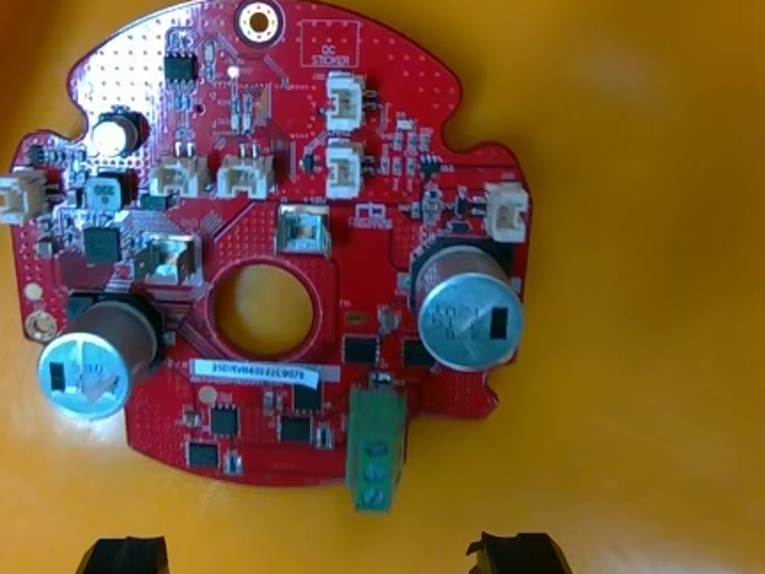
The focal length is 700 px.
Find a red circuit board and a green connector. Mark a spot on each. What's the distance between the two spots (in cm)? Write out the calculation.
Red circuit board: pixel (408, 188), depth: about 11.7 cm
Green connector: pixel (376, 426), depth: about 12.0 cm
Difference across the image: about 4.1 cm
Depth difference = 12.0 - 11.7 = 0.3 cm
Straight-line distance = sqrt(difference across the image^2 + depth difference^2) = sqrt(4.1^2 + 0.3^2) = 4.1 cm
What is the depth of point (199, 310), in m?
0.13
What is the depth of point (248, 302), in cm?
13.0
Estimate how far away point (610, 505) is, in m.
0.13
